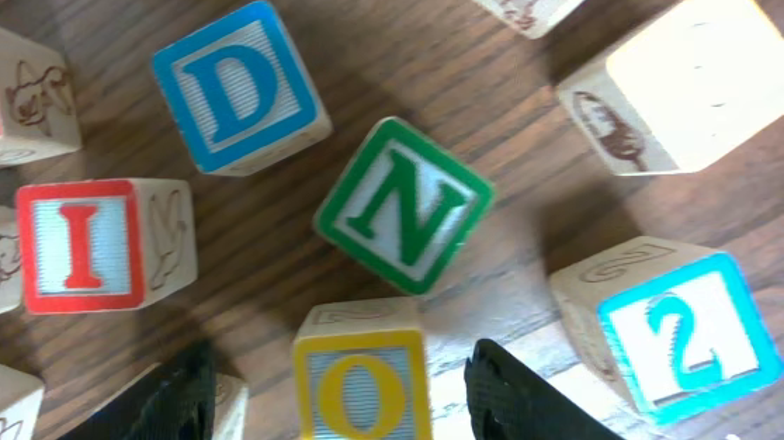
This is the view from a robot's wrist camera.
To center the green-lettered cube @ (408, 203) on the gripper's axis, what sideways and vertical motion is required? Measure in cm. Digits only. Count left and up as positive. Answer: (-1.6, 2.9)
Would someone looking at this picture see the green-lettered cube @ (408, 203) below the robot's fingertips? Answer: no
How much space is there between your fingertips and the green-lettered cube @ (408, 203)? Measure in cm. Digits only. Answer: 3.8
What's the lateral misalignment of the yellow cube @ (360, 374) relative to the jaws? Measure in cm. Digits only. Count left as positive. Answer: -0.6
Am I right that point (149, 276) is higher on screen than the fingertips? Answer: yes
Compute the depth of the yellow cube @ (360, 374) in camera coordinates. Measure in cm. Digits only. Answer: 9.9
